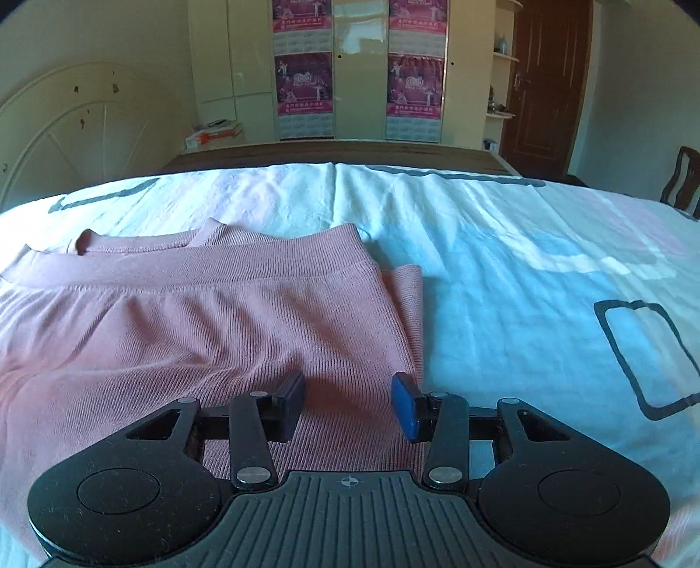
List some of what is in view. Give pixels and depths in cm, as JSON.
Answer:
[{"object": "pink sweater", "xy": [197, 314], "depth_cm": 19.9}]

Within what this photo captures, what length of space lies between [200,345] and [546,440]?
17.9cm

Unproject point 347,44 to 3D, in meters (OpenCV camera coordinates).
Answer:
(-0.017, -1.711, 1.663)

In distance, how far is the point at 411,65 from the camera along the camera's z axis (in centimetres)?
175.7

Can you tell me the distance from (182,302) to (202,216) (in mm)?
139

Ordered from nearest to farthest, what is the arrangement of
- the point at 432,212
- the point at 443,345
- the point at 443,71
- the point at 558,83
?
1. the point at 443,345
2. the point at 432,212
3. the point at 443,71
4. the point at 558,83

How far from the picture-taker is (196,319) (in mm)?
196

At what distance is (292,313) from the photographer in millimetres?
197

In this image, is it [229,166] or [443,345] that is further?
[229,166]

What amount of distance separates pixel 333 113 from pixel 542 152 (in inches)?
80.38

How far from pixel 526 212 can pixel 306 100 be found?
214.4 centimetres

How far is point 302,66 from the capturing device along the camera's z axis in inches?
69.63

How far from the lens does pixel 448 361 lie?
0.589ft

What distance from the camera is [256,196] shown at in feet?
1.096

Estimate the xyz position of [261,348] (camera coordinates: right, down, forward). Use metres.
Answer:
(-0.050, 0.026, 0.177)

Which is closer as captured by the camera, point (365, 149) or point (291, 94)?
point (365, 149)

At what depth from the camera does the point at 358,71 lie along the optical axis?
1798mm

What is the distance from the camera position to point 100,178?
1063 mm
